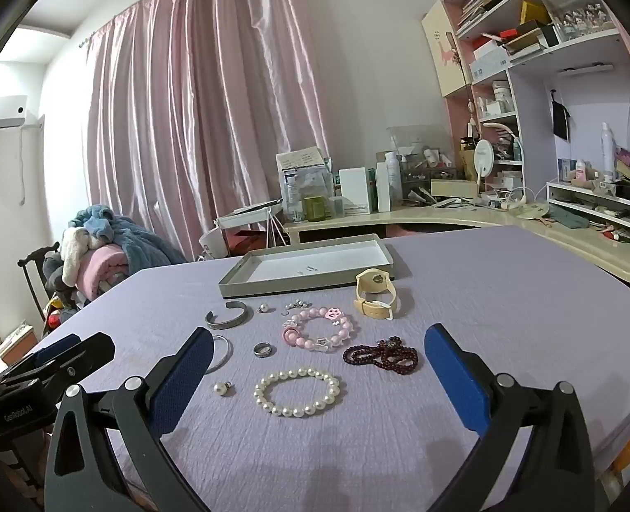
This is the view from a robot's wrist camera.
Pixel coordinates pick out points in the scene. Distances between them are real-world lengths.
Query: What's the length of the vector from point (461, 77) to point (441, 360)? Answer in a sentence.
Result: The distance is about 132.6 centimeters.
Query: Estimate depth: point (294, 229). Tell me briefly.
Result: Depth: 91.4 centimeters.
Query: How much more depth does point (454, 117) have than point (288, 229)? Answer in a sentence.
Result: I'd say 18.2 centimeters.
